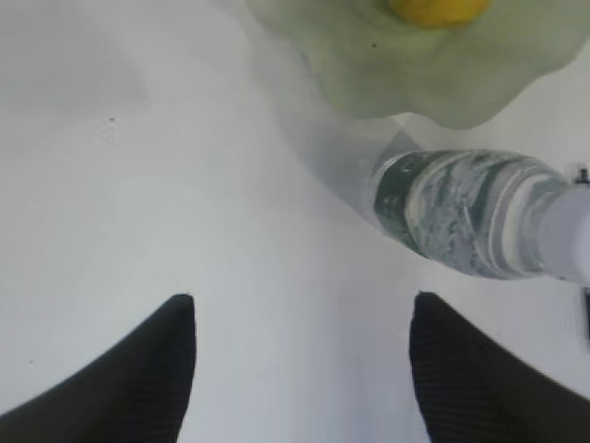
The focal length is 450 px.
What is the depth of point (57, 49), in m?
0.27
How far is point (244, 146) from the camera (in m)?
0.29
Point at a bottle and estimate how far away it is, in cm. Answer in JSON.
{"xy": [492, 214], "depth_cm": 17.5}
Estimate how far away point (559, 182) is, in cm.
16.6
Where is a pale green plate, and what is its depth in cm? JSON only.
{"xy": [378, 66], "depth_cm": 29.7}
